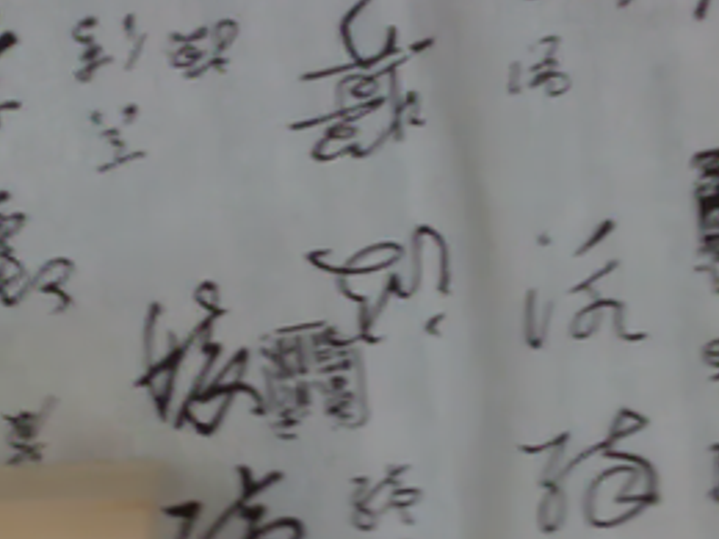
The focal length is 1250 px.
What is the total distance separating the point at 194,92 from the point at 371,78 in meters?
0.050

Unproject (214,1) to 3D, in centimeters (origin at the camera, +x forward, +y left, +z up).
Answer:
(34.8, 4.0, 7.4)

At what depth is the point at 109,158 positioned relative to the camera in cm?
34.6

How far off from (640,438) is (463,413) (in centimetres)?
5.1

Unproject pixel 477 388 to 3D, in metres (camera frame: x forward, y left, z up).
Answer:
(0.357, -0.033, -0.034)

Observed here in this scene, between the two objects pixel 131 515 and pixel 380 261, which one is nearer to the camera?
pixel 131 515

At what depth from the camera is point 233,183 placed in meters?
0.349

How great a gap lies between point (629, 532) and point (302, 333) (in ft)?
0.361

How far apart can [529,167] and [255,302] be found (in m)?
0.086

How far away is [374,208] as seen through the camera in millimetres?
354

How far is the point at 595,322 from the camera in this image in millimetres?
361

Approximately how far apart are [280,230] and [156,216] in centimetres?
3.5

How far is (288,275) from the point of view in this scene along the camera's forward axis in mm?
352

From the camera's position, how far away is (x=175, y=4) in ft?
1.140

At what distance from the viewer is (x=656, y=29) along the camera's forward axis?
361 millimetres

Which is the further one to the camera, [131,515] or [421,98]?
[421,98]

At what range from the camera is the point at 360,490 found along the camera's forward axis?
35.4 centimetres

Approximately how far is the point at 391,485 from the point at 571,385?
58 mm

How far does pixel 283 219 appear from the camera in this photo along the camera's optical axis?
0.351 metres

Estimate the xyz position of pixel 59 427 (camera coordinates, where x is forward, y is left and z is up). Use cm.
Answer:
(34.4, 8.4, -4.4)
